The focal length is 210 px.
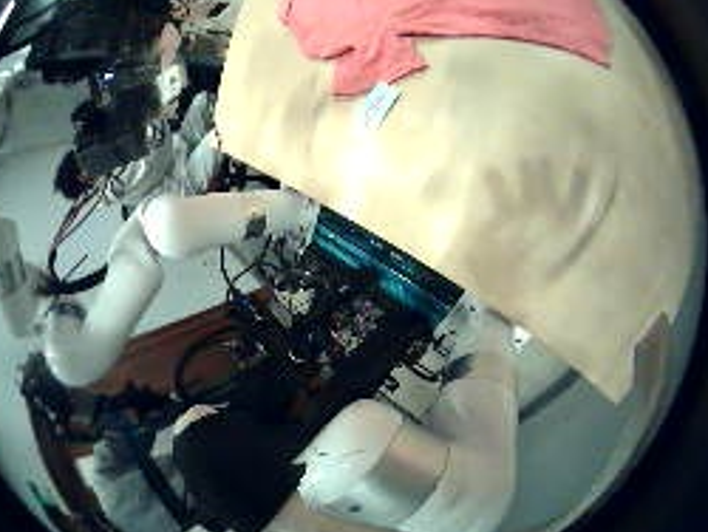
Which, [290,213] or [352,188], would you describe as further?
[290,213]

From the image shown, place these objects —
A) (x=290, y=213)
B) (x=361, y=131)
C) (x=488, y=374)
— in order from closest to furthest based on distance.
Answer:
(x=488, y=374) < (x=361, y=131) < (x=290, y=213)

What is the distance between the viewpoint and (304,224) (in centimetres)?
46.5

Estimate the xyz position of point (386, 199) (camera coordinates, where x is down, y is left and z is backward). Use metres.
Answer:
(-0.102, -0.053, -0.324)

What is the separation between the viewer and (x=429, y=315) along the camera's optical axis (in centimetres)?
39.7

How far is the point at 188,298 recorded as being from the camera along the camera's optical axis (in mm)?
1429

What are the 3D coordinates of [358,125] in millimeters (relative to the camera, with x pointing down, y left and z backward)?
(-224, -14, -302)

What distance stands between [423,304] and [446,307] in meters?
0.043

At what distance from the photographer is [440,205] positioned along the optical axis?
0.286 metres

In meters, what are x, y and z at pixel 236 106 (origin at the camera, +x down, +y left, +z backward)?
(-0.446, 0.314, -0.431)

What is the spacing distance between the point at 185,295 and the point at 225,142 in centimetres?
150.8

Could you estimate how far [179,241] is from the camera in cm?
24.3

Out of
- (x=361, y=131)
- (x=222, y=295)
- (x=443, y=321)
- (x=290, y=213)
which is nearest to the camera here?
(x=361, y=131)

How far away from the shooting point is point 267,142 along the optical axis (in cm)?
41.4

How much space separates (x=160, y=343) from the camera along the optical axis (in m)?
1.106

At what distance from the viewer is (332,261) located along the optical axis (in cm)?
48.7

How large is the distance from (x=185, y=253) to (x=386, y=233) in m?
0.319

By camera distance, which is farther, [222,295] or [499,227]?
[222,295]

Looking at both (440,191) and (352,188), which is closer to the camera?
(440,191)

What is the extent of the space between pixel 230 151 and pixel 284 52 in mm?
325

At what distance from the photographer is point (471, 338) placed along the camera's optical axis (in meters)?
0.271

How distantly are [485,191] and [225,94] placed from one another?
72.5cm

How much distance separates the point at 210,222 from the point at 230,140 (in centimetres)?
38.5
